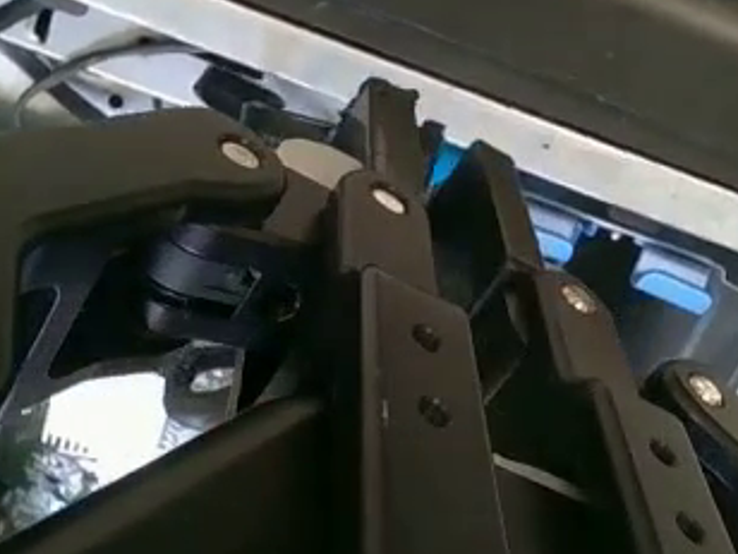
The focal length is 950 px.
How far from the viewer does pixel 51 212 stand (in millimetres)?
91

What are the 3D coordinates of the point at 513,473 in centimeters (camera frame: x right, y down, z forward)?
(1.5, 2.0, 9.7)

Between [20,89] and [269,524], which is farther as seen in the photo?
[20,89]

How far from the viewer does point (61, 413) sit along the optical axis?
395 mm

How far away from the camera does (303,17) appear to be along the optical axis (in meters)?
0.178

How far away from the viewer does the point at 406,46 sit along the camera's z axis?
0.583ft

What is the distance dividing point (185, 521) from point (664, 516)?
0.140 feet

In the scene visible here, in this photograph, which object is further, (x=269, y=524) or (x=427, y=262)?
(x=427, y=262)

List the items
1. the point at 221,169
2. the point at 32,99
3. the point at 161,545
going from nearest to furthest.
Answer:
the point at 161,545 → the point at 221,169 → the point at 32,99

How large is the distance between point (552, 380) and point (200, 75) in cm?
17.3

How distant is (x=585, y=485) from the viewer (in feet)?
0.314

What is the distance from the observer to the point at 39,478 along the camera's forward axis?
413 mm

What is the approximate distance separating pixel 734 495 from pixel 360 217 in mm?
54

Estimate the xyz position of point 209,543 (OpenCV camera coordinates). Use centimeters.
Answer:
(-1.2, 2.0, 7.3)

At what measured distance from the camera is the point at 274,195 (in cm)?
11.8

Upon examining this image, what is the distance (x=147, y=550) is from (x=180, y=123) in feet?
0.193

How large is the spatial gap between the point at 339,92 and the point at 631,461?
111mm

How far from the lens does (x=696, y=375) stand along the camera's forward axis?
12.4 cm

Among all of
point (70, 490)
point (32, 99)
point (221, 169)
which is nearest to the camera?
point (221, 169)

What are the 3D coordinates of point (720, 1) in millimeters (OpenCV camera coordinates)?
(66, -52, 172)

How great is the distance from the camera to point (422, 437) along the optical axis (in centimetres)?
8.2

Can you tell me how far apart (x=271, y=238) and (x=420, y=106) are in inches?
3.02

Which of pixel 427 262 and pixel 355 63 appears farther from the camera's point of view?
pixel 355 63
